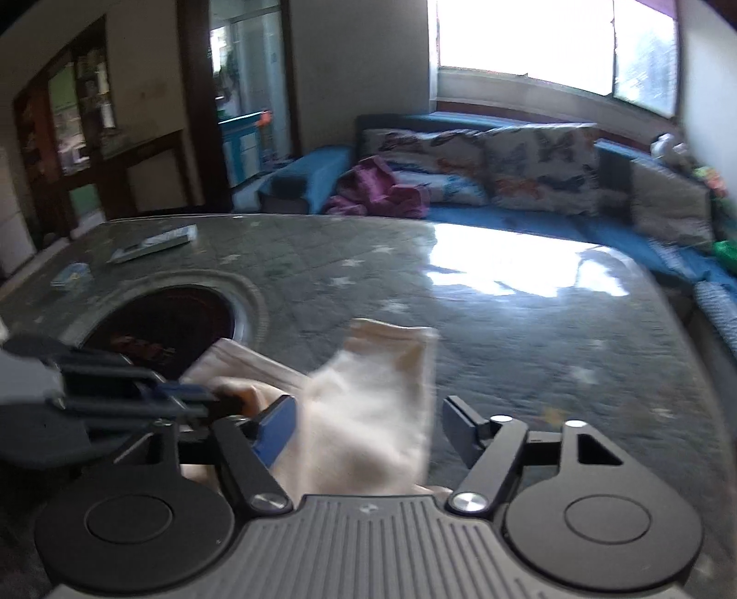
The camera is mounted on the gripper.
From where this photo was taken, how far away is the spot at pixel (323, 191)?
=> The spot at pixel (323, 191) sits about 131 centimetres away.
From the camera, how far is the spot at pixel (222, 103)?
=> Maybe 275 centimetres.
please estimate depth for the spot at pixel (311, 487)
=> About 20 centimetres.
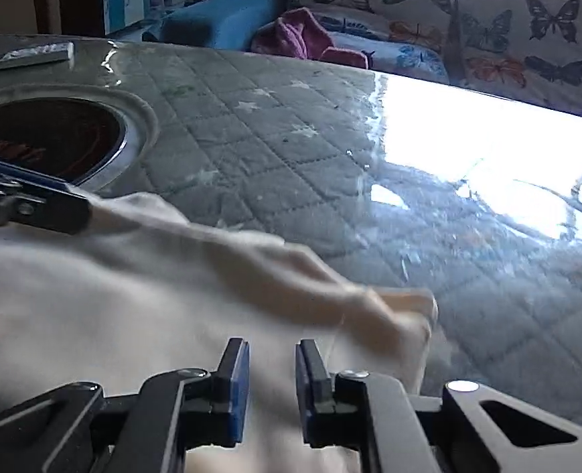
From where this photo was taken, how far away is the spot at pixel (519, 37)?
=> The spot at pixel (519, 37) sits about 157 centimetres away.
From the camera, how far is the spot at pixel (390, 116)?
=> Maybe 49 centimetres.
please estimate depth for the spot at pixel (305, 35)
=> About 155 centimetres.
